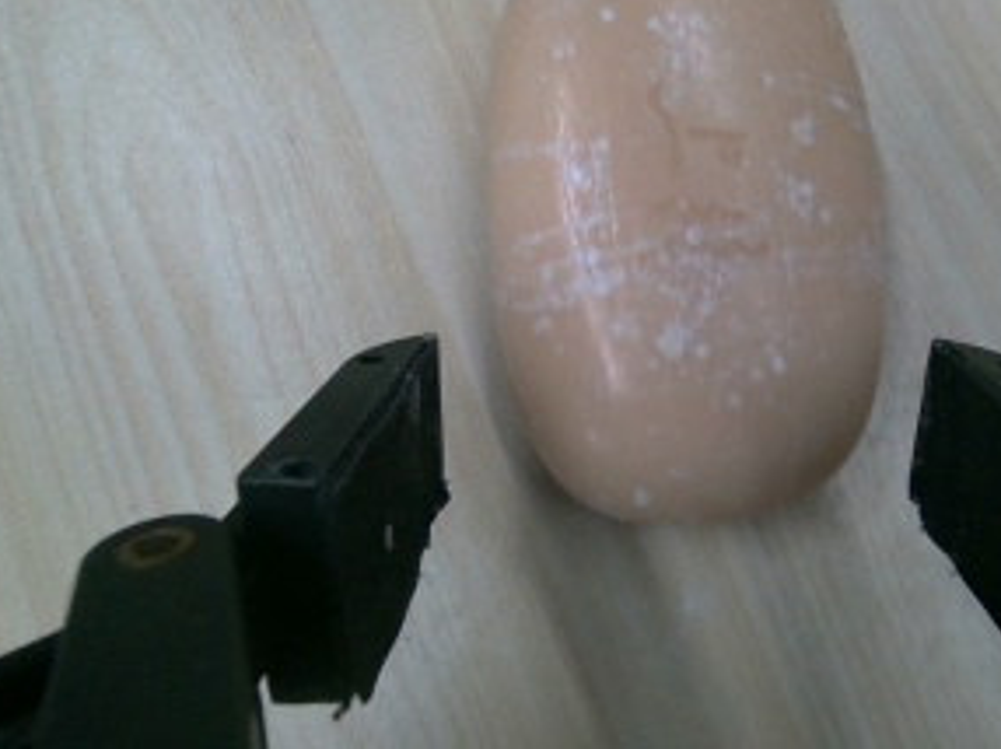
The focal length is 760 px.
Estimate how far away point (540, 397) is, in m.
0.106
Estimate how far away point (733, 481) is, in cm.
10.4
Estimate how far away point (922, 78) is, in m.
0.134
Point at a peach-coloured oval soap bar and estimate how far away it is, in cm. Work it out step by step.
Location: (684, 222)
Opposite edges: (491, 218), (880, 218)
Apparent size = 880 - 491 = 389 px
True size ≈ 5.5 cm
Depth = focal length × true size / apparent size = 760 × 5.5 / 389 = 10.7 cm
